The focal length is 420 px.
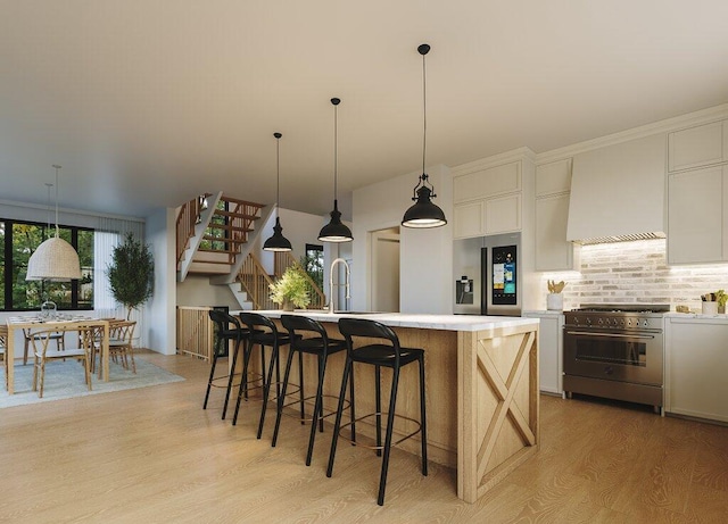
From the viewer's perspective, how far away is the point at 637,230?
13.4ft

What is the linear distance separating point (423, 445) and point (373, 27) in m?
2.58

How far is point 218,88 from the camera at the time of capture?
3.35 meters

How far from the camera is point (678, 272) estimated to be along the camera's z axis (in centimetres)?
417

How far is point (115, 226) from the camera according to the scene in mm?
8453

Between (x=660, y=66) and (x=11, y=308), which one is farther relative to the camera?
(x=11, y=308)

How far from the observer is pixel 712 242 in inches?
147

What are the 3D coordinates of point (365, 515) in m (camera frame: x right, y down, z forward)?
(0.01, 1.28, 2.12)

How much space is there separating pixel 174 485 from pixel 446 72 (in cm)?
327

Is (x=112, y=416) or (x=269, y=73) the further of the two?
(x=112, y=416)

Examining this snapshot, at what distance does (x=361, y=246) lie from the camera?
6332mm

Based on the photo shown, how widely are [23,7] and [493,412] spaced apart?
360cm

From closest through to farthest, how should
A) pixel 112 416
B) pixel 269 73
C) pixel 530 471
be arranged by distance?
pixel 530 471
pixel 269 73
pixel 112 416

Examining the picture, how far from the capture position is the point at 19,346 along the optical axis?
285 inches

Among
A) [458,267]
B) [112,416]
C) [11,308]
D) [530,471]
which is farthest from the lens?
[11,308]

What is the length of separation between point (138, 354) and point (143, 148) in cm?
462

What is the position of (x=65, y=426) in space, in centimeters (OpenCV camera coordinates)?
(-253, 140, 356)

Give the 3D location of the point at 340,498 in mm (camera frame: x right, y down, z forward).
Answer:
(-127, 1290, 2295)

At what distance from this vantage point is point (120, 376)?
5621mm

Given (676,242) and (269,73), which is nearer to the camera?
(269,73)

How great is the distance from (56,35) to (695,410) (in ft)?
18.4

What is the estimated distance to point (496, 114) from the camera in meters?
3.83

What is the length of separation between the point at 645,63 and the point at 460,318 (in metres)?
2.24
